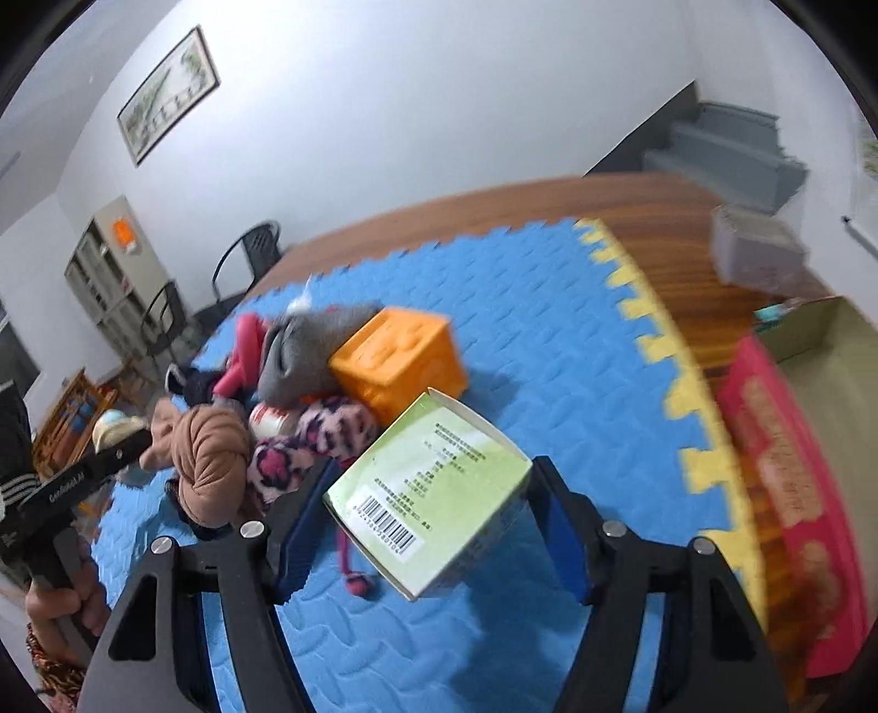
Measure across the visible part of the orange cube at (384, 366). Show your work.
Actual size ≈ 6.8 cm
Edge pixels: (341, 385), (452, 339)
Size in the image = sqrt((452 - 341)^2 + (385 - 339)^2) = 120 px
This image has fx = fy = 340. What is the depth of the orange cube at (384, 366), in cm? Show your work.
Depth = focal length * actual size / size in the image = 340 * 6.8 / 120 = 19.3 cm
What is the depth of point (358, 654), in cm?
11.5
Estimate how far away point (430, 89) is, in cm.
128.7
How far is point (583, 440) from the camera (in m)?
0.17
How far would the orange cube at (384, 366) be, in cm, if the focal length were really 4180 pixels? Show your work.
Depth = focal length * actual size / size in the image = 4180 * 6.8 / 120 = 236.9 cm
